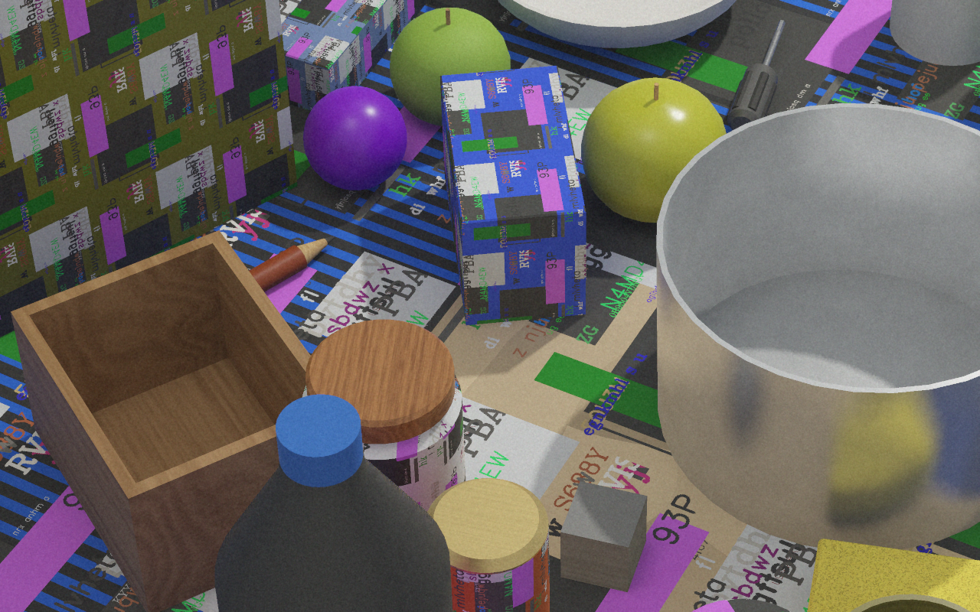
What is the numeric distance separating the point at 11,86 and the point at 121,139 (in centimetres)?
8.4

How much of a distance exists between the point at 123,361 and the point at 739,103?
15.03 inches

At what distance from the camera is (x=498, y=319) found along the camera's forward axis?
4.702ft

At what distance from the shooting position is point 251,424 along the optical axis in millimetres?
1385

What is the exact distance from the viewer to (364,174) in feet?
4.861

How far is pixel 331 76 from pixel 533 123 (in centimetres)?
15.4

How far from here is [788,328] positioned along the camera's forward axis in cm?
142.2

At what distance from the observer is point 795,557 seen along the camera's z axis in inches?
51.92

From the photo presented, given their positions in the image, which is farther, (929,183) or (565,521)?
(929,183)

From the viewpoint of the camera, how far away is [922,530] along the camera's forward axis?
131.4cm

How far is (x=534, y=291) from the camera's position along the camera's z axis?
142.1cm

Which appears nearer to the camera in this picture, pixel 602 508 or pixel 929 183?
pixel 602 508

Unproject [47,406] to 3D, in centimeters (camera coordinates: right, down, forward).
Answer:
(-21.6, 4.9, 133.6)

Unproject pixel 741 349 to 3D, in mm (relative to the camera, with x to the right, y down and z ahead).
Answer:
(129, 22, 1412)

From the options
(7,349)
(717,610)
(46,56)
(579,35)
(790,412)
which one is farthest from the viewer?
(579,35)

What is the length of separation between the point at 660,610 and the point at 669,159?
10.29 inches

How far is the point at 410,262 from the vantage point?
57.91 inches
